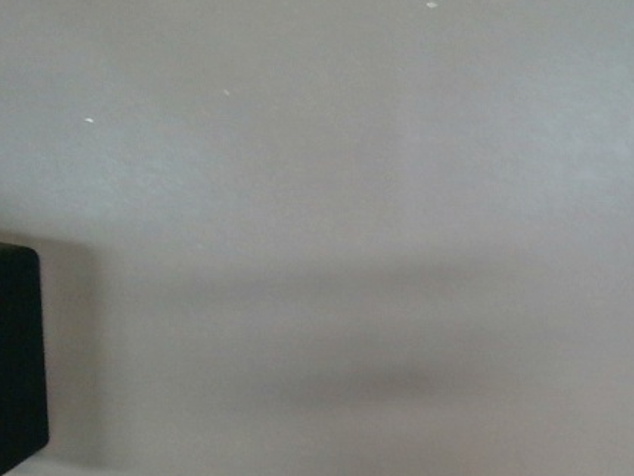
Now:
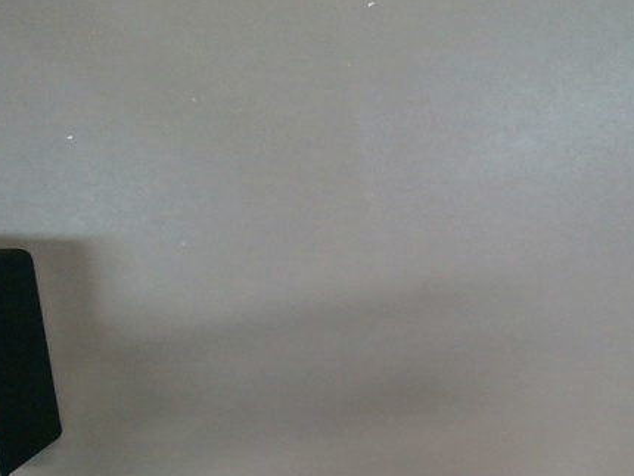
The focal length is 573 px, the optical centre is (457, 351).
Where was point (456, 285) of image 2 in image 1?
[494, 322]
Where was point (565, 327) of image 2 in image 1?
[610, 381]
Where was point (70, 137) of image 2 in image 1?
[89, 121]
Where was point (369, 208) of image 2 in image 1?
[407, 229]
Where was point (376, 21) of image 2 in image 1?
[436, 22]
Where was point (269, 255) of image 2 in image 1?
[292, 269]
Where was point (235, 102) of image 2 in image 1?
[271, 98]
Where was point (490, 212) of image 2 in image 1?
[541, 247]
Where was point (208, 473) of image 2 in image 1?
out of view
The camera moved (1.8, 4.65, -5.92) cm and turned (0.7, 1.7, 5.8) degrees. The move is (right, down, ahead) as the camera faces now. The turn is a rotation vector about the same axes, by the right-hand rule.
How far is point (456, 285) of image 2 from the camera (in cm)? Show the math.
In image 1: (494, 322)
Lens distortion: small
With the camera's turn undone = (494, 322) rotated by (-0.7, -1.7, -5.8) degrees = (474, 326)
Shift in y = 326 − 285 = 41 px
Pixels from centre = 326 − 351 = -25 px
Depth = (focal length × move down − pixels from centre × move ahead) / shift = (573 × 4.65 − (-25) × (-5.92)) / 41 = (2664.45 − 148) / 41 = 2516.45 / 41 = 61.4 cm
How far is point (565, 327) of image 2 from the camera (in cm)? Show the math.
In image 1: (610, 381)
Lens distortion: small
With the camera's turn undone = (610, 381) rotated by (-0.7, -1.7, -5.8) degrees = (595, 373)
Shift in y = 373 − 327 = 46 px
Pixels from centre = 373 − 351 = 22 px
Depth = (focal length × move down − pixels from centre × move ahead) / shift = (573 × 4.65 − 22 × (-5.92)) / 46 = (2664.45 − (-130.24)) / 46 = 2794.69 / 46 = 60.8 cm
